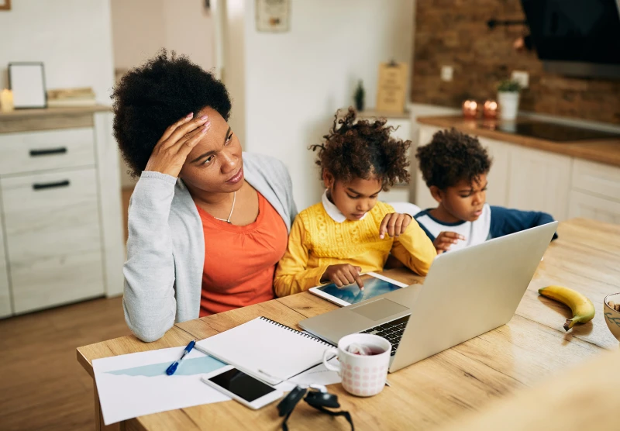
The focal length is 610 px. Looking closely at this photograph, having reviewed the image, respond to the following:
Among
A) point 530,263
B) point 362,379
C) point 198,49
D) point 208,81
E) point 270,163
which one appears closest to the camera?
point 362,379

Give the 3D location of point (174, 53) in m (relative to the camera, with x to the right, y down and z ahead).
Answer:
(-0.35, -0.42, 1.58)

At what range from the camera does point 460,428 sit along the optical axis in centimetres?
46

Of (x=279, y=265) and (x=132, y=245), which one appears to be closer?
(x=132, y=245)

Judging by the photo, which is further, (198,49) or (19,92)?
(198,49)

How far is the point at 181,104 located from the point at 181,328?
0.52 metres

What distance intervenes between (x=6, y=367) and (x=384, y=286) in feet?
6.38

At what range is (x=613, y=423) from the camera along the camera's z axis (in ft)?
1.56

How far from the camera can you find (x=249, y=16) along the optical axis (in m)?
4.18

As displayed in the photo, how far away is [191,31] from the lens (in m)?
6.09

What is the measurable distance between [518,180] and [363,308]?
7.54 ft

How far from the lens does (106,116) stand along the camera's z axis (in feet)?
10.5

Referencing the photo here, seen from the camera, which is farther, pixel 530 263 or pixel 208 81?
pixel 208 81

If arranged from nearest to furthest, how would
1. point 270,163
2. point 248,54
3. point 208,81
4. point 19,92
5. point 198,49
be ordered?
point 208,81, point 270,163, point 19,92, point 248,54, point 198,49

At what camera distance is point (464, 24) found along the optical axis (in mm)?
4344

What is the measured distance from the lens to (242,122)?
4387 mm

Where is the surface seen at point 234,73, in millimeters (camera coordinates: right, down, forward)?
(-546, -1027, 4410)

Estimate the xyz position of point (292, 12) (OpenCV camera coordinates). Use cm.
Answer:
(-12, -145, 434)

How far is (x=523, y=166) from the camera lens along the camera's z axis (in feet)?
11.0

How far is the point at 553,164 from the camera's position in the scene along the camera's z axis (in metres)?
3.17

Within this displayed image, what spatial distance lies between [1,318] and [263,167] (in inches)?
81.4

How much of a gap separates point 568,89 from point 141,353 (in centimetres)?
337

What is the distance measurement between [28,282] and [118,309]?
47 cm
